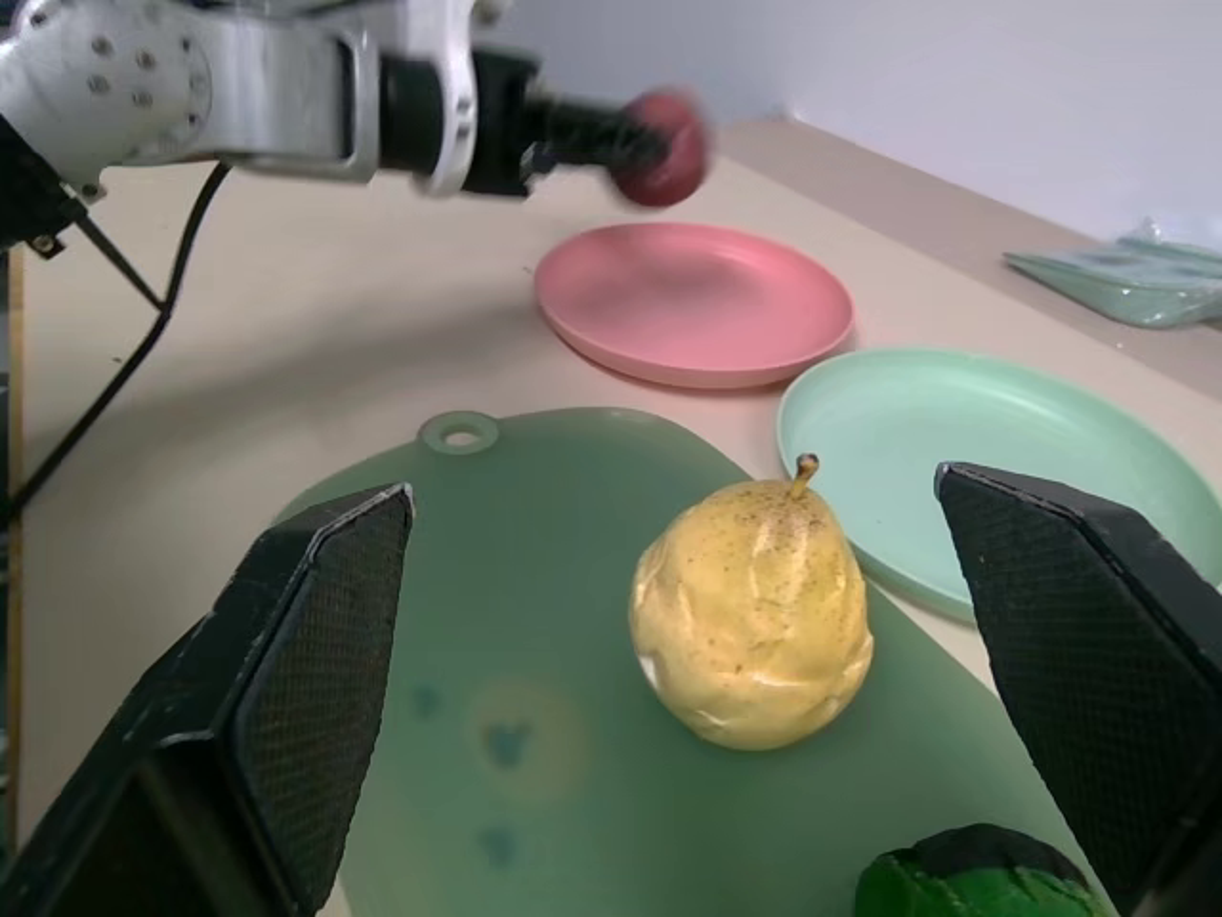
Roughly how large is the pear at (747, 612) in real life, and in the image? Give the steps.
Physical size ≈ 7.2 cm
Edges: (705, 501), (797, 740)
Size in pixels = sqrt((797 - 705)^2 + (740 - 501)^2) = 256 px
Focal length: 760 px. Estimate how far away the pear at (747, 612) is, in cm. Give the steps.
Depth = focal length * physical size / size in pixels = 760 * 7.2 / 256 = 21.4 cm
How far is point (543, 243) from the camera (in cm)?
54.2
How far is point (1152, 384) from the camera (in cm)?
44.4
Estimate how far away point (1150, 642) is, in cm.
6.3
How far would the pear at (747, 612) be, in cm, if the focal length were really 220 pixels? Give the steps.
Depth = focal length * physical size / size in pixels = 220 * 7.2 / 256 = 6.2 cm
